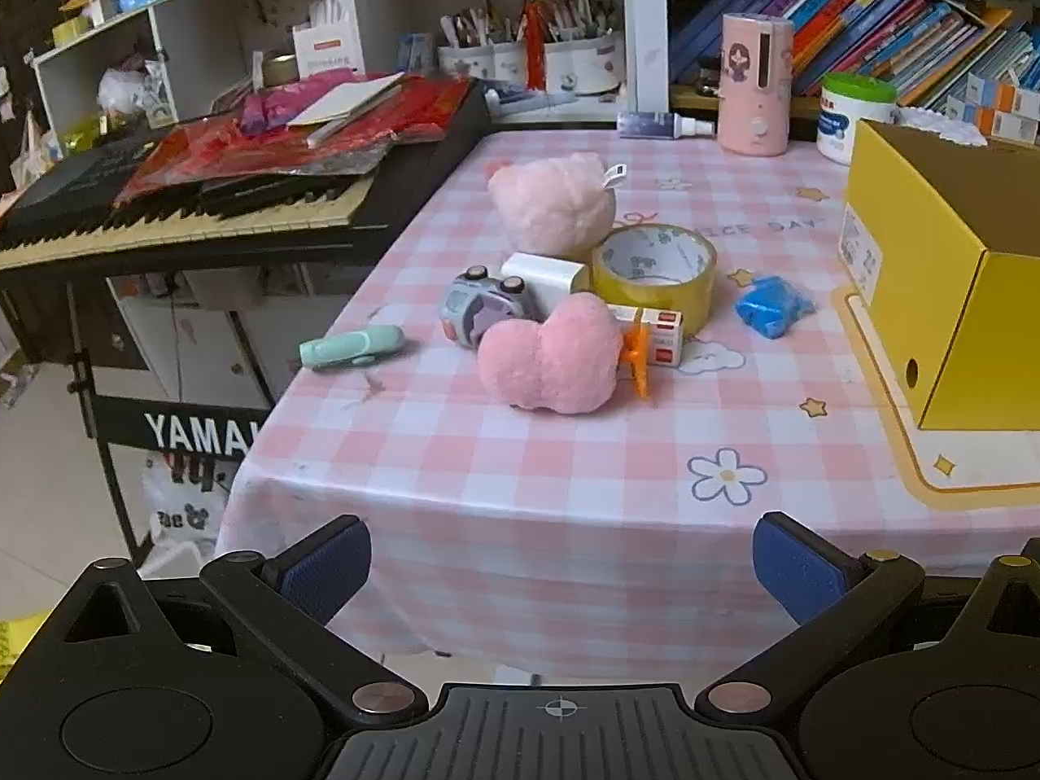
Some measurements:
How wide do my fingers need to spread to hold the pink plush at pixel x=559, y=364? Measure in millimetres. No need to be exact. 51 millimeters
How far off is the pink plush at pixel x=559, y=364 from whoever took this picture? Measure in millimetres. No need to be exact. 314 millimeters
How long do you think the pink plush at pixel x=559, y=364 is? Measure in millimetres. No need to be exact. 76 millimeters
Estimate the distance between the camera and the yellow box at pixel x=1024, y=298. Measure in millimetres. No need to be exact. 245 millimeters
